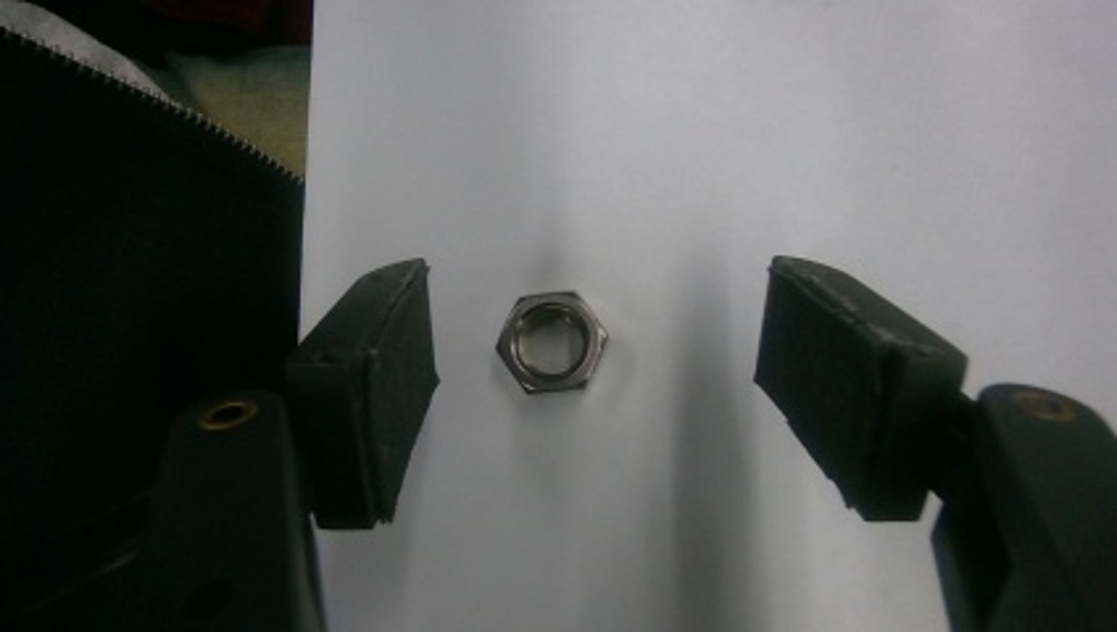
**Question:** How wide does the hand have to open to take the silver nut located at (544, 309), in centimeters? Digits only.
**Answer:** 2.2

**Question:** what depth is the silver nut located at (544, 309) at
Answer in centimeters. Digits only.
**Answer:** 11.9

